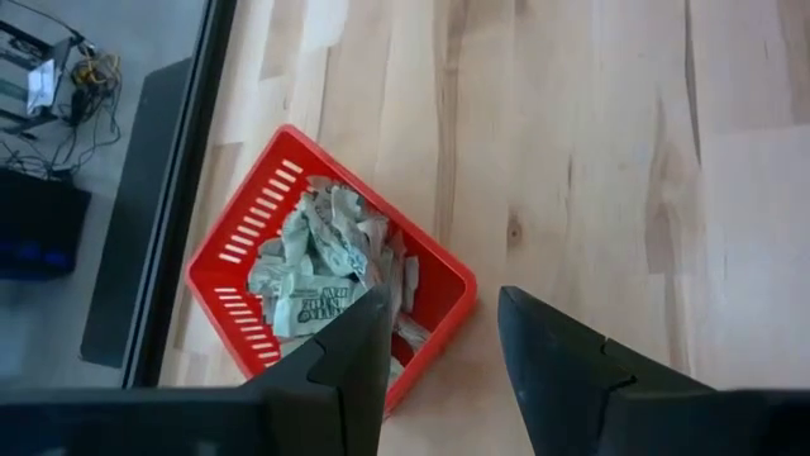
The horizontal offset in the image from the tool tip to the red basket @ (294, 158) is 7.9 centimetres left.
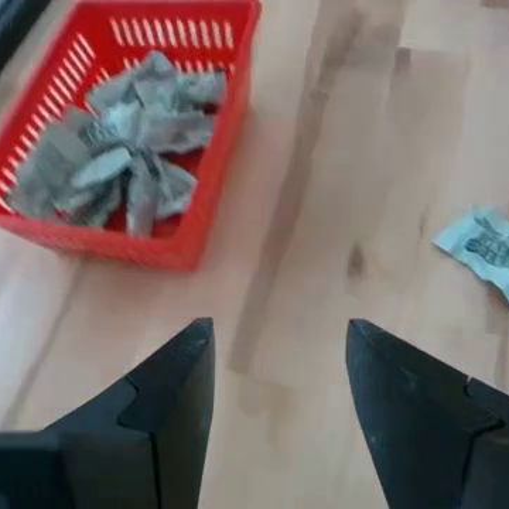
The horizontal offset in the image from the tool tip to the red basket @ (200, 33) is 3.4 centimetres left.
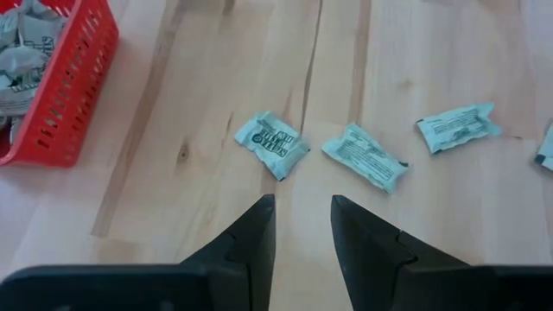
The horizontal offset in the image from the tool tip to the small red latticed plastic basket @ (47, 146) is 15.6 centimetres left.
